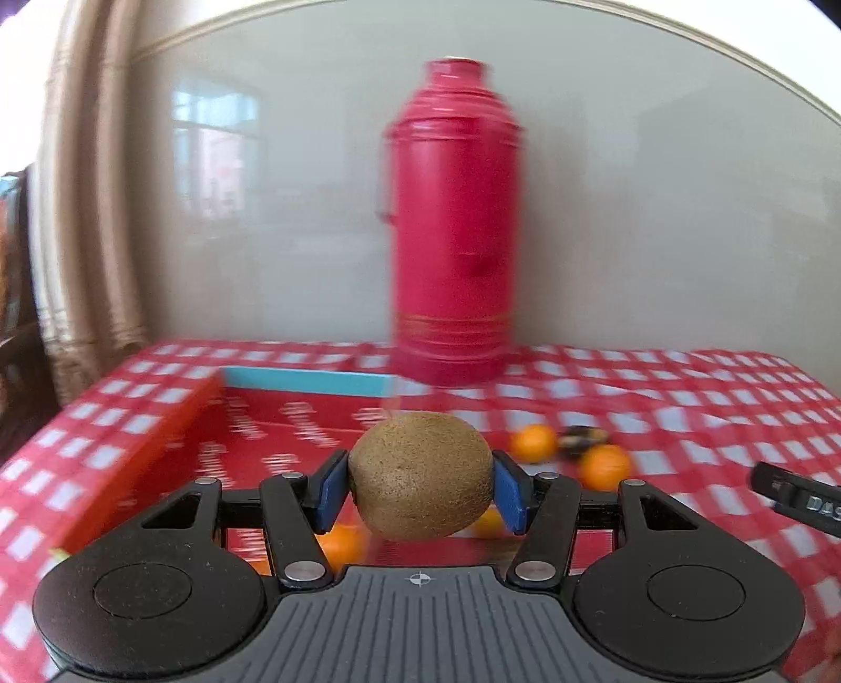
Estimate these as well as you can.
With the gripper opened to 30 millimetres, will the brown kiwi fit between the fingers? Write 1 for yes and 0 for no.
0
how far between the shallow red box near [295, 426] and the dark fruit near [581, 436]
254 millimetres.
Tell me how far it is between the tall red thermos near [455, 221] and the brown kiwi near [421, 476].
303 millimetres.
